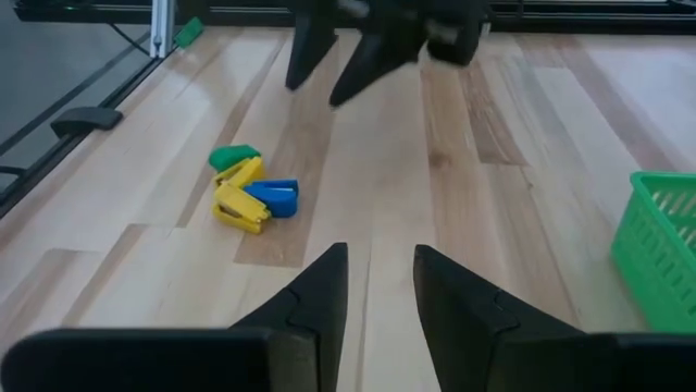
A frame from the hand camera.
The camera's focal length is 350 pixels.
I'm trying to tell which is farther from the camera, point x=158, y=271 or point x=491, y=149. Answer: In terms of distance to the camera, between point x=158, y=271 and point x=491, y=149 the larger belongs to point x=491, y=149.
Which is closer to where the photo was taken from, point x=326, y=69 or point x=524, y=131? Answer: Of point x=326, y=69 and point x=524, y=131, the lower depth value goes to point x=524, y=131.
Is the distance from the camera to point x=474, y=23 smaller than the distance from the camera to point x=584, y=179? (yes/no) Answer: Yes
